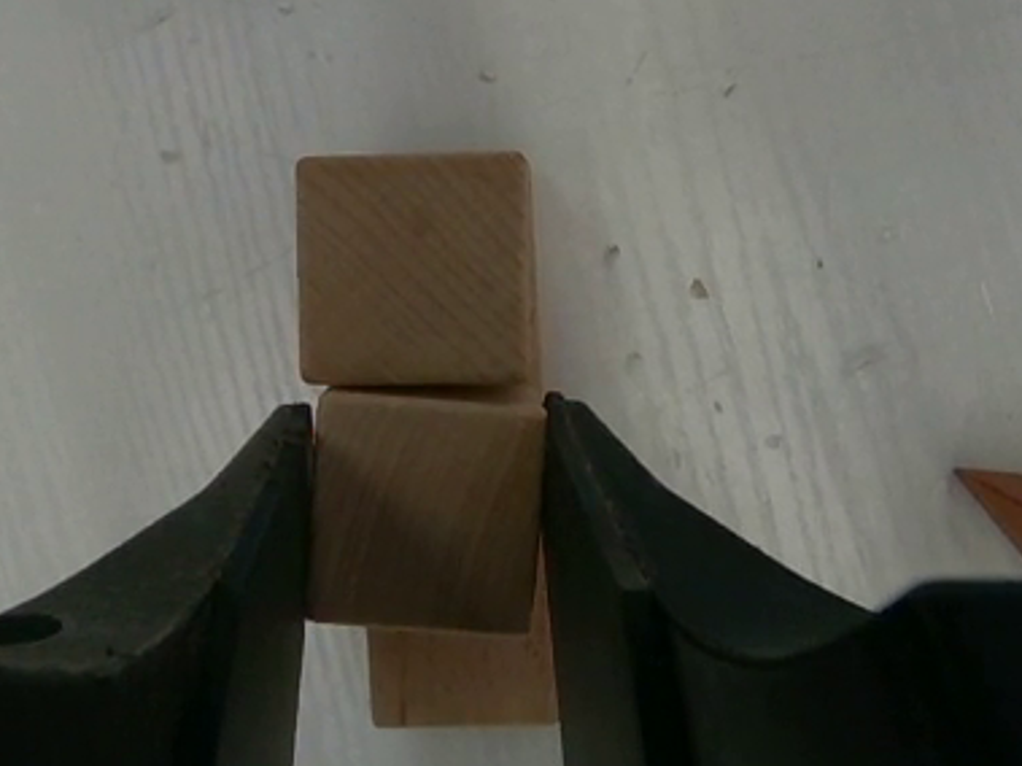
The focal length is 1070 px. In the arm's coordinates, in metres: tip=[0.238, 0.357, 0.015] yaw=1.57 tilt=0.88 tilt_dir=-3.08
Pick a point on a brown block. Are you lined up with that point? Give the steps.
Brown block: pixel (413, 244)
Going straight down, the gripper lands at: (435, 400)
Gap right in the image: about -0.002 m
Gap up in the image: about 0.022 m
Image right, in the arm's axes = (cos(yaw), sin(yaw)) = (cos(1.57), sin(1.57)) = (0.001, 1.000)
Image up, in the arm's axes = (-sin(yaw), cos(yaw)) = (-1.000, 0.001)
Move = gap right * image right + gap up * image up = -0.002 * (0.001, 1.000) + 0.022 * (-1.000, 0.001) = (-0.022, -0.002) m
New position = tip + move = (0.238, 0.357) + (-0.022, -0.002) = (0.216, 0.355) m
Length of the move = sqrt((-0.022)^2 + (-0.002)^2) = 0.022 m
Lined up (within 0.02 m)? 0.022 >= 0.02, so no
